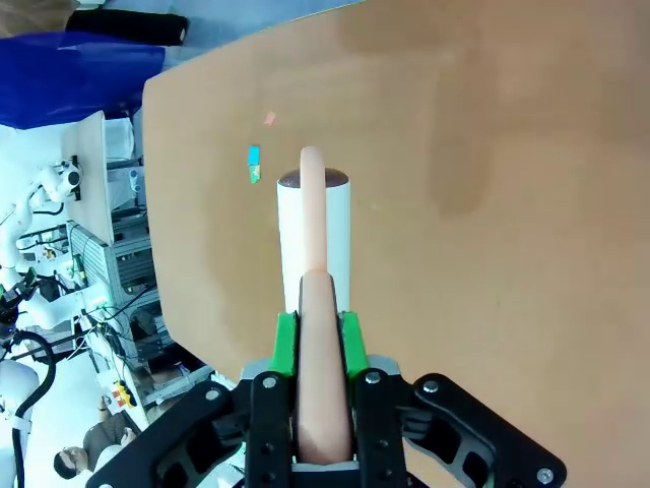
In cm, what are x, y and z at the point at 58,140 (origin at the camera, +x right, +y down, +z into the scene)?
(-203.7, -84.6, 218.7)

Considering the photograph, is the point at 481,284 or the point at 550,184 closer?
the point at 550,184

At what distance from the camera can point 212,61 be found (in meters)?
0.523

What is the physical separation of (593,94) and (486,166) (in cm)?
11.9

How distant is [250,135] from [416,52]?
0.268 metres

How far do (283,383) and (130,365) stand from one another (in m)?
1.763

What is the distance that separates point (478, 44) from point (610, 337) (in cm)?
28.4

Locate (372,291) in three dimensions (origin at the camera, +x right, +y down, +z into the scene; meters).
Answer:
(0.053, 0.044, 0.410)

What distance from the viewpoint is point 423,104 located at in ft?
1.060

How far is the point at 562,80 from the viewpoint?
9.19 inches

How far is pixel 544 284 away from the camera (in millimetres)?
282

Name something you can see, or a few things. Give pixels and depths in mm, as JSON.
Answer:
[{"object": "lint roller", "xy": [313, 229], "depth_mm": 175}, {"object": "scrap", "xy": [252, 162], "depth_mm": 499}]

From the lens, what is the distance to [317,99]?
40.4 centimetres

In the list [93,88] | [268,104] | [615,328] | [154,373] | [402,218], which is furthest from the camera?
[154,373]

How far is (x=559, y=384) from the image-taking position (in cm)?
28.4

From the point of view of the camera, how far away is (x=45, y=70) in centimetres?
115.2

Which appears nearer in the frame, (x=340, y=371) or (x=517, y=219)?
(x=340, y=371)

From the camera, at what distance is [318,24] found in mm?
379
